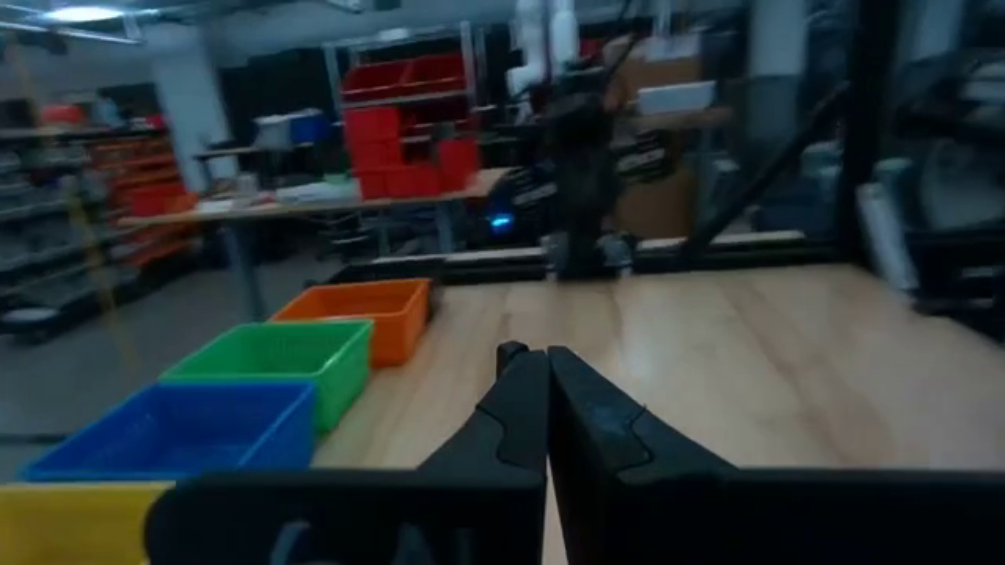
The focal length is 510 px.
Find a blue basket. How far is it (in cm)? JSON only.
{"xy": [186, 430], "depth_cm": 44.2}
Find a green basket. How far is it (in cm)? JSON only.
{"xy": [305, 358], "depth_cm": 55.2}
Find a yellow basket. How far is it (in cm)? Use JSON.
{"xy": [68, 523], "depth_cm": 31.9}
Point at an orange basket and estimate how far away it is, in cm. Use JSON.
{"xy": [350, 298], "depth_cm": 67.0}
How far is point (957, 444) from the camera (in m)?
0.36
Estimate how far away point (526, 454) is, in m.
0.06
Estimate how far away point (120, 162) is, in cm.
409.4
